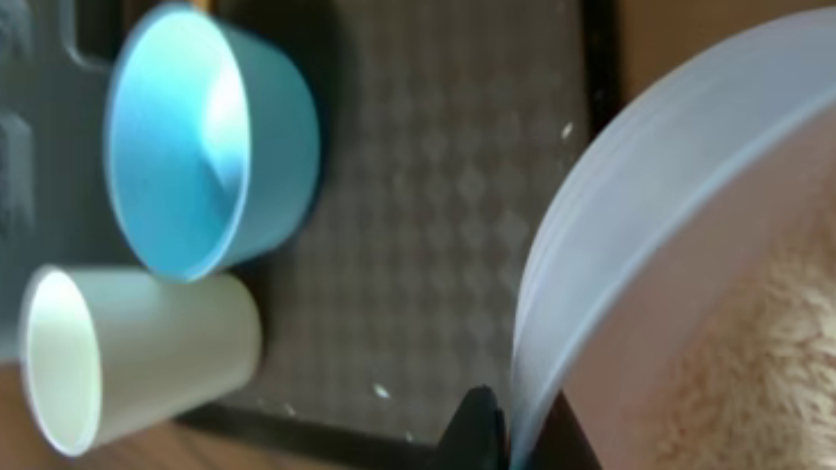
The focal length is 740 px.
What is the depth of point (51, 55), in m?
0.413
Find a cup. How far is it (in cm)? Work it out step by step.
Pixel: (139, 341)
Opposite edges: (140, 271), (140, 427)
Size in pixels = 427 − 271 = 156 px
True size ≈ 6.8 cm
Distance = focal length × true size ÷ size in pixels = 740 × 6.8 ÷ 156 = 32.3 cm
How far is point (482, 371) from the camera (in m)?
0.276
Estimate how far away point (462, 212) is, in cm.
28.1
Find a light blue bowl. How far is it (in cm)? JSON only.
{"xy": [210, 146], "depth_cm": 37.5}
